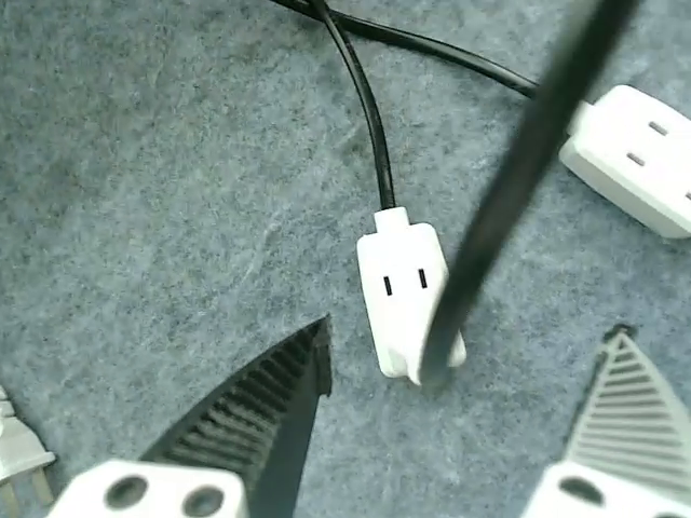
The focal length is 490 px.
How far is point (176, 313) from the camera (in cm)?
19.5
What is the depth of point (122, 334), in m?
0.197
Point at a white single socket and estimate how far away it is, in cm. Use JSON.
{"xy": [406, 292], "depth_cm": 16.3}
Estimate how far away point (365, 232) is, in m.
0.187
